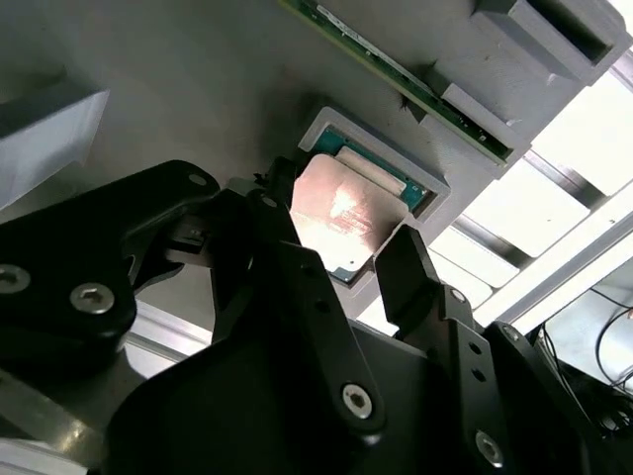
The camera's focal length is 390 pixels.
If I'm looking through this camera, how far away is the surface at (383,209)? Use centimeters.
Approx. 14.8 centimeters

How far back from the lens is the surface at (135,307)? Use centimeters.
Approx. 6.8 centimeters

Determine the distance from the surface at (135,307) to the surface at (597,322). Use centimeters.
Approx. 143.4 centimeters

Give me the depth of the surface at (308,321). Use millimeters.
Approx. 73 millimeters

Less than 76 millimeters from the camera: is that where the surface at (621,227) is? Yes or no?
No

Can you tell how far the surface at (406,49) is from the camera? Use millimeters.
Approx. 130 millimeters

